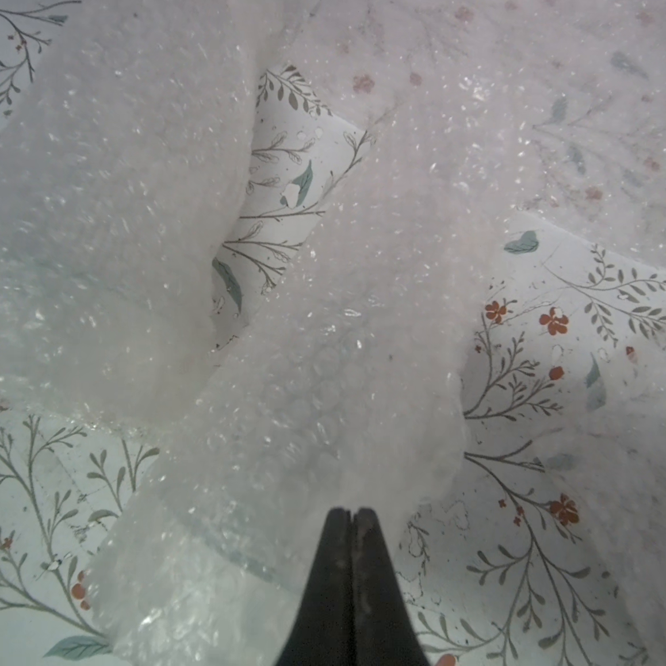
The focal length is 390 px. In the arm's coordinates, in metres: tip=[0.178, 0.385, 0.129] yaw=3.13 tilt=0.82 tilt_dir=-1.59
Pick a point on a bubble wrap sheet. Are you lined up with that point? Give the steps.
Bubble wrap sheet: pixel (619, 53)
Going straight down, the gripper lands at: (351, 500)
Gap right in the picture: about 0.207 m
Gap up in the picture: about 0.300 m
Picture right, in the arm's axes = (cos(yaw), sin(yaw)) = (cos(3.13), sin(3.13)) = (-1.000, 0.012)
Picture up, in the arm's axes = (-sin(yaw), cos(yaw)) = (-0.012, -1.000)
Move = gap right * picture right + gap up * picture up = 0.207 * (-1.000, 0.012) + 0.300 * (-0.012, -1.000) = (-0.211, -0.298) m
Goal = tip + move = (0.178, 0.385) + (-0.211, -0.298) = (-0.033, 0.087) m
Length of the move = sqrt((-0.211)^2 + (-0.298)^2) = 0.365 m
Lined up (within 0.02 m)? 0.365 >= 0.02, so no
